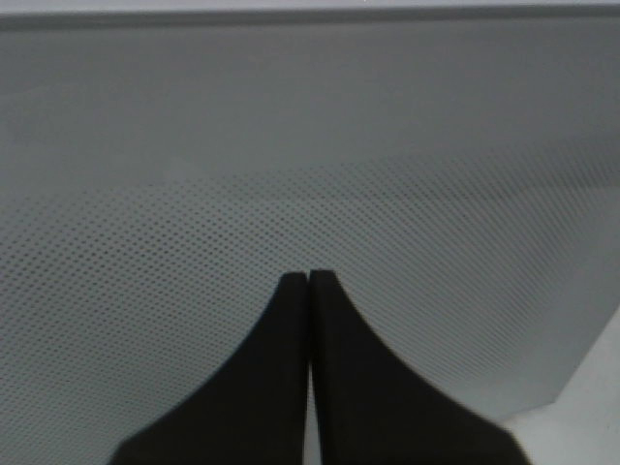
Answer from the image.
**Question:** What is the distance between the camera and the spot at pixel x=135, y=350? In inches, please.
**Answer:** 9

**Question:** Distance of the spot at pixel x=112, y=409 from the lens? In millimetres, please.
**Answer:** 238

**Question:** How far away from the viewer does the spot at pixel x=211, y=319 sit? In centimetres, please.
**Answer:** 24

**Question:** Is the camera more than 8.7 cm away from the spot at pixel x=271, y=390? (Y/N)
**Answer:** N.

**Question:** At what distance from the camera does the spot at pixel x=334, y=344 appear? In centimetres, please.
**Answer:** 8

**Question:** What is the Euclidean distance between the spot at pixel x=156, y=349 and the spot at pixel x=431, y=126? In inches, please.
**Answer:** 7

